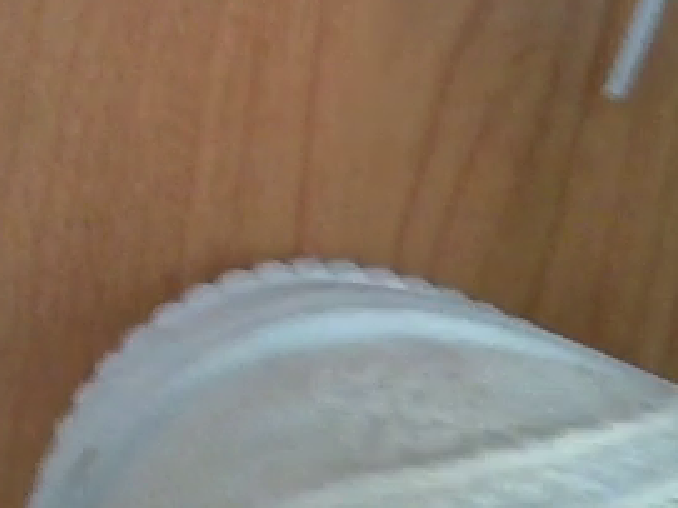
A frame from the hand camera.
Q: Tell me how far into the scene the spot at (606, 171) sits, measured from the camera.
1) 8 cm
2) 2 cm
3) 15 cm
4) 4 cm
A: 3
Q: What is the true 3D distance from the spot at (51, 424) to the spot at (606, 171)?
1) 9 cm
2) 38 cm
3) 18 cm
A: 1
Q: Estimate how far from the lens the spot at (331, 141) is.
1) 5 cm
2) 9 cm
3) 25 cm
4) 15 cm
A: 4
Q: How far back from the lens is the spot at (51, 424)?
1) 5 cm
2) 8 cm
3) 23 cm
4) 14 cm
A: 4
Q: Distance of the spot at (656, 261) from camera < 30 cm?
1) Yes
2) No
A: 1
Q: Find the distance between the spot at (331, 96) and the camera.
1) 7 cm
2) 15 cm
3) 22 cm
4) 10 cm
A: 2
